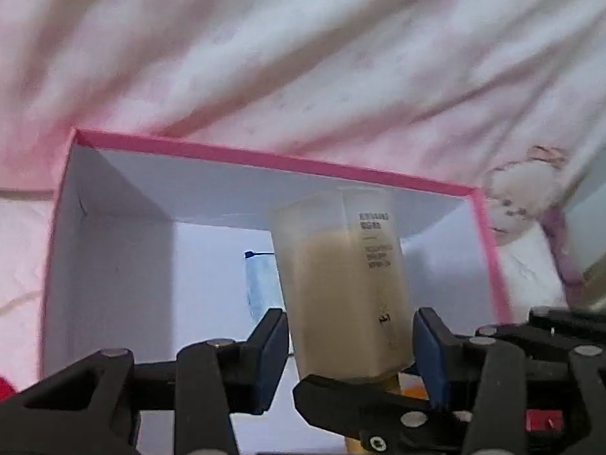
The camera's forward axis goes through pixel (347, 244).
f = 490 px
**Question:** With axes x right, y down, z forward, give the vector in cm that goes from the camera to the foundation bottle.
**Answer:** (-0.1, 2.5, 14.9)

